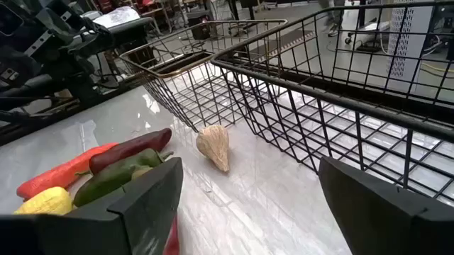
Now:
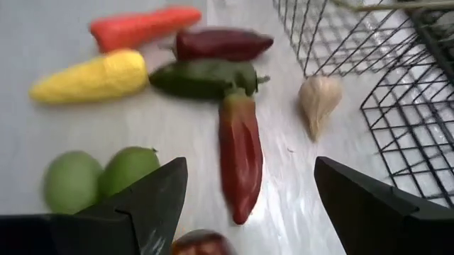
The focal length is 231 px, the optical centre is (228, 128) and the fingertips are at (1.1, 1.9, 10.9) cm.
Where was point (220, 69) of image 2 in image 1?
[125, 163]
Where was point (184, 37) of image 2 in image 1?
[94, 159]
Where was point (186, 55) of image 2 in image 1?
[101, 170]
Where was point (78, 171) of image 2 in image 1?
out of view
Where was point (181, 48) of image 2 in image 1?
[95, 167]
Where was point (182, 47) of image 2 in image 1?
[95, 166]
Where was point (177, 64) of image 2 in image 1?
[91, 177]
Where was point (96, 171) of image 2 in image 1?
out of view
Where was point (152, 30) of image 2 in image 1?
[74, 170]
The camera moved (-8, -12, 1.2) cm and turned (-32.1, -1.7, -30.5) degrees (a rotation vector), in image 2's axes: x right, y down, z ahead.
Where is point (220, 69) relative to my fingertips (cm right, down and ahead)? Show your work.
Same point in image 1: (125, 163)
Lens distortion: small
Without the rotation = (125, 163) rotated by (32.1, 1.7, 30.5) degrees = (152, -32)
Parallax in y = -32 - 69 = -101 px
Pixels from centre = -32 - 128 = -160 px
Depth = (focal length × move down - pixels from centre × move ahead) / parallax = (231 × (-12) - (-160) × 1.2) / (-101) = (-2772 - (-192)) / (-101) = -2580 / (-101) = 25.5 cm
Right of the camera = (x - centre x) × depth / focal length = (220 - 228) × 25.5 / 231 = -0.9 cm
Down from the camera = (y - centre y) × depth / focal length = (69 - 128) × 25.5 / 231 = -6.5 cm
From the fingertips = (right, down, depth) - fingertips = (-0.9, -6.5, 25.5) - (1.1, 1.9, 10.9) = (-2.0, -8.4, 14.6) cm
Between the fingers? no
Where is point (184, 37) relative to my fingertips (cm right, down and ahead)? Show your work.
Same point in image 1: (94, 159)
Lens distortion: small
Without the rotation = (94, 159) rotated by (32.1, 1.7, 30.5) degrees = (121, -58)
Parallax in y = -58 - 37 = -95 px
Pixels from centre = -58 - 128 = -186 px
Depth = (focal length × move down - pixels from centre × move ahead) / parallax = (231 × (-12) - (-186) × 1.2) / (-95) = (-2772 - (-223.2)) / (-95) = -2548.8 / (-95) = 26.8 cm
Right of the camera = (x - centre x) × depth / focal length = (184 - 228) × 26.8 / 231 = -5.1 cm
Down from the camera = (y - centre y) × depth / focal length = (37 - 128) × 26.8 / 231 = -10.6 cm
From the fingertips = (right, down, depth) - fingertips = (-5.1, -10.6, 26.8) - (1.1, 1.9, 10.9) = (-6.2, -12.5, 15.9) cm
Between the fingers? no
